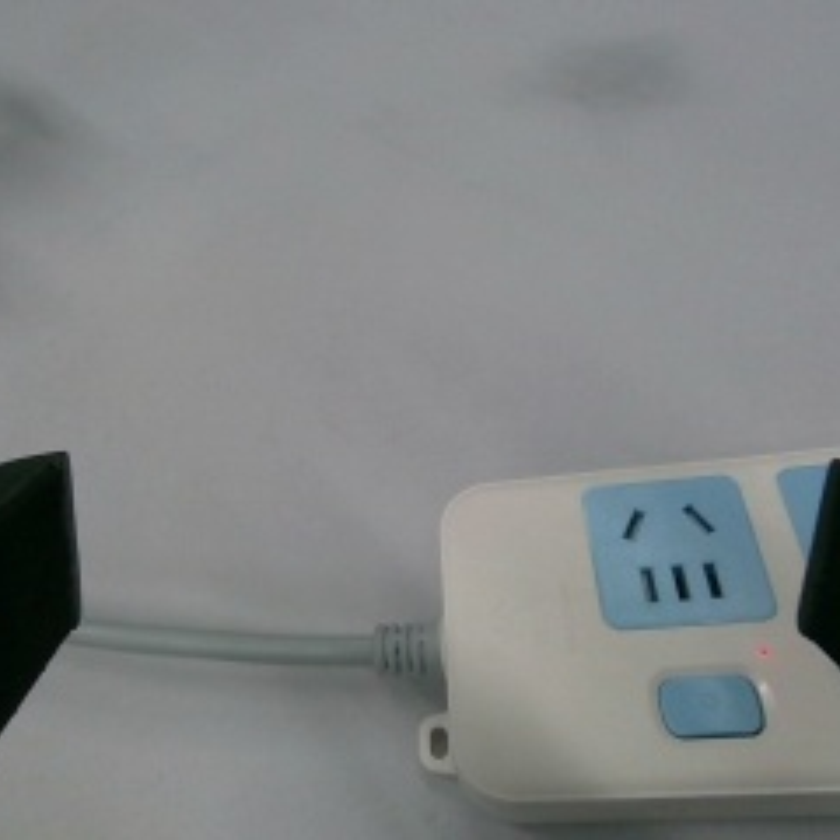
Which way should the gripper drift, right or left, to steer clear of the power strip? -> Left.
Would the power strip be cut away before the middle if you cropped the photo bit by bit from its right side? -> Yes.
